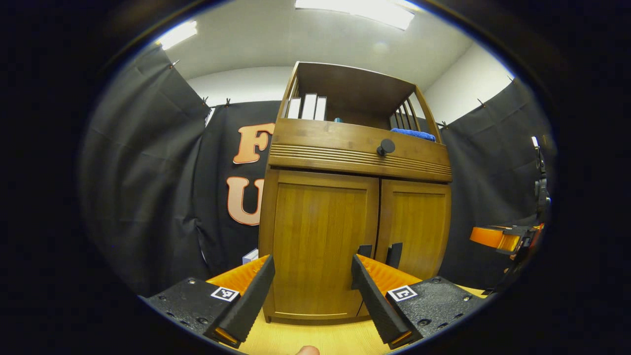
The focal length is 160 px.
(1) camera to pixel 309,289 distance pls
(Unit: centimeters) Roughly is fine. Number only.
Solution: 29
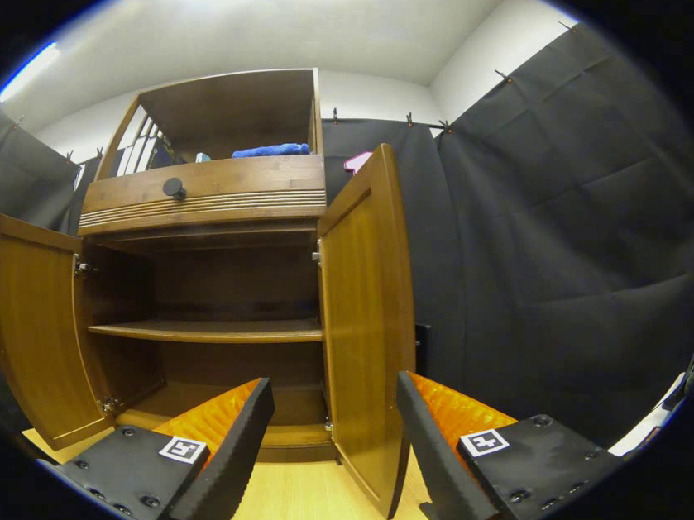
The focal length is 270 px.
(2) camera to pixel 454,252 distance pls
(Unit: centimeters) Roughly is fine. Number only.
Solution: 111
